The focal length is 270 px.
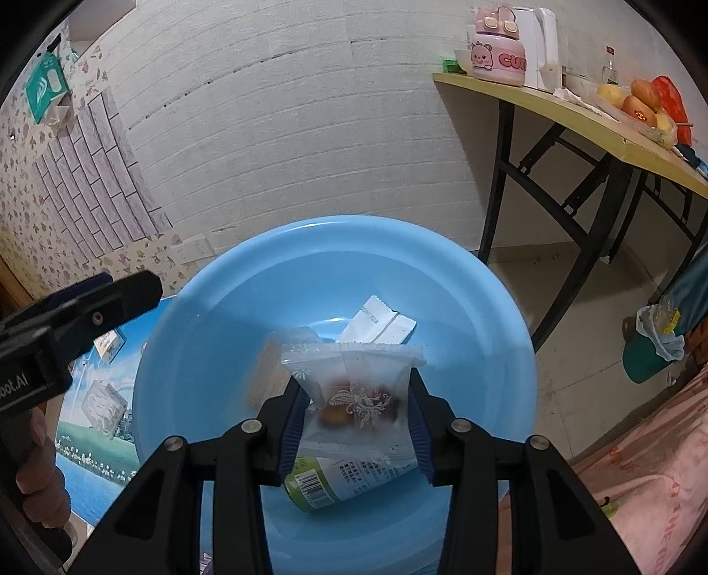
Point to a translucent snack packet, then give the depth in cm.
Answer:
[354,385], 11.1 cm

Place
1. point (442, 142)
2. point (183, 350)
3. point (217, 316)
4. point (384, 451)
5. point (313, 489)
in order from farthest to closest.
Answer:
point (442, 142)
point (217, 316)
point (183, 350)
point (313, 489)
point (384, 451)

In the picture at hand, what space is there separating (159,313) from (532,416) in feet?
1.44

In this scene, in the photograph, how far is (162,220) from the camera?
73.8 centimetres

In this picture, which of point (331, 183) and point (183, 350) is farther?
point (331, 183)

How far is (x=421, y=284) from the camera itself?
20.6cm

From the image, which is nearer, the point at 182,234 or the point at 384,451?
the point at 384,451

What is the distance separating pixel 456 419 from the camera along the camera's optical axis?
2.97 inches

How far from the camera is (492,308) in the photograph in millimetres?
149

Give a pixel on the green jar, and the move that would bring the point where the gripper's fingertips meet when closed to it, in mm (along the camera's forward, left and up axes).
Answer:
[310, 487], offset (3, 27, -72)

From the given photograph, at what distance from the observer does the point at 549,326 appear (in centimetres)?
52.7

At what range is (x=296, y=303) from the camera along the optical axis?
249 mm

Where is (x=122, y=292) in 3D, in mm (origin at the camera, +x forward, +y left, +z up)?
(83, 98, 5)

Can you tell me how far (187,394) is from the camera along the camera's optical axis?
17.1 cm

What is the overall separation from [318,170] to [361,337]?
63.5 cm

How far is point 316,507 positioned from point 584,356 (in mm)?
1045

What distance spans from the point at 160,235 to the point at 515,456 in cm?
108.7

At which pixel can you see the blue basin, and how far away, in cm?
(177, 345), 17.7 cm

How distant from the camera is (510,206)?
82.1 cm

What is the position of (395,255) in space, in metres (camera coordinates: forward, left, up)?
(0.214, -0.033, 0.039)
